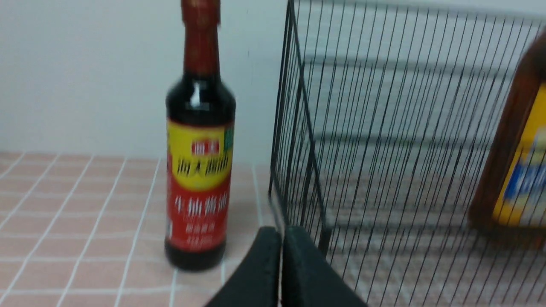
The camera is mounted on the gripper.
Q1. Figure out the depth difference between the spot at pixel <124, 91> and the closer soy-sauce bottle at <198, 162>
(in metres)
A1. About 0.222 m.

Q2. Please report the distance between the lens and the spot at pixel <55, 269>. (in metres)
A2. About 0.394 m.

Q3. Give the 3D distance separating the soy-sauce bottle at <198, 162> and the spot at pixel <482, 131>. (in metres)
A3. About 0.511 m.

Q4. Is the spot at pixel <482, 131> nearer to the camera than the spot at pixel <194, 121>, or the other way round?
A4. The spot at pixel <194, 121>.

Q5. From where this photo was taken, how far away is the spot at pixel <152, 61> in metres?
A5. About 0.540 m.

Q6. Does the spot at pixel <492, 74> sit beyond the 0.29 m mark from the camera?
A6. Yes.

